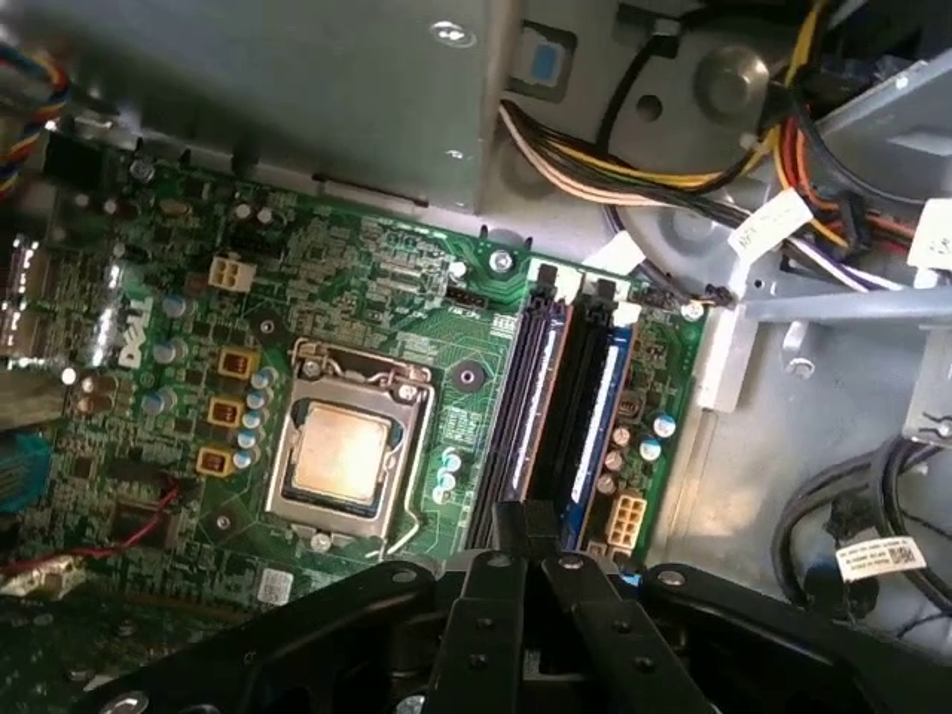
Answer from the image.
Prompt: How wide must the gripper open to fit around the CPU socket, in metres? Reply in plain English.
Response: Somewhere near 0.050 meters.

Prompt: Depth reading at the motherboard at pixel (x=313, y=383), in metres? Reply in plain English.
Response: 0.210 meters from the camera.

